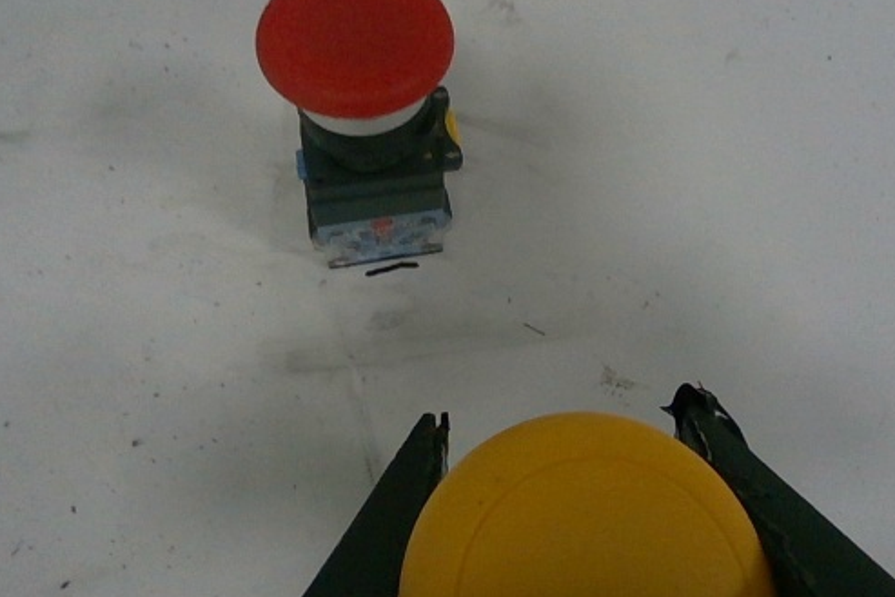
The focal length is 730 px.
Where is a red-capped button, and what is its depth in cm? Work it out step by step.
Location: (356, 42)
Endpoints: (256, 40), (452, 40)
Size in pixels = 452 - 256 = 196 px
Physical size ≈ 3.7 cm
Distance = focal length · physical size / size in pixels = 730 · 3.7 / 196 = 13.8 cm
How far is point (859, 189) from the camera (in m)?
0.219
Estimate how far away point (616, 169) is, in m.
0.217
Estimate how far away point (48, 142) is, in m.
0.210
